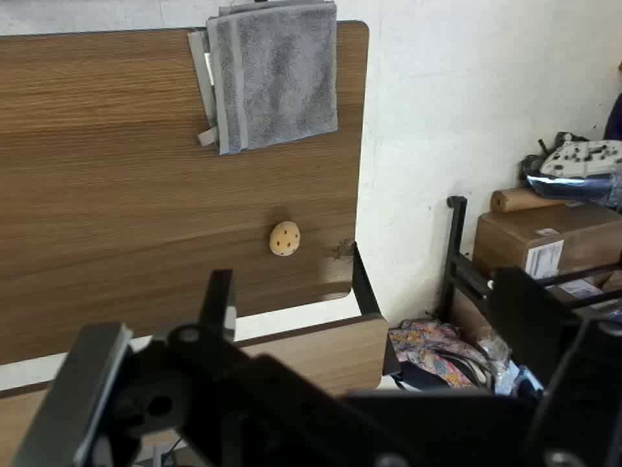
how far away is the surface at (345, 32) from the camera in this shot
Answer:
It's about 62.5 cm away.
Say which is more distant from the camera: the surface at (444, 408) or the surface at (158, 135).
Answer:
The more distant is the surface at (158, 135).
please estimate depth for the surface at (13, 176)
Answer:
Depth: 56.9 cm.
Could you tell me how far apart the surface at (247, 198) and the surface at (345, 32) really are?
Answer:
Around 26.1 cm, point to point.
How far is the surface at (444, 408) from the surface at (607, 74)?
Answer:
About 183.8 cm.
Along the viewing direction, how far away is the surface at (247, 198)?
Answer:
Its depth is about 68.8 cm.
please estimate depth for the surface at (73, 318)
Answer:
68.7 cm.
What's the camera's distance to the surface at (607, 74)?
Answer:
Close to 158.5 cm.
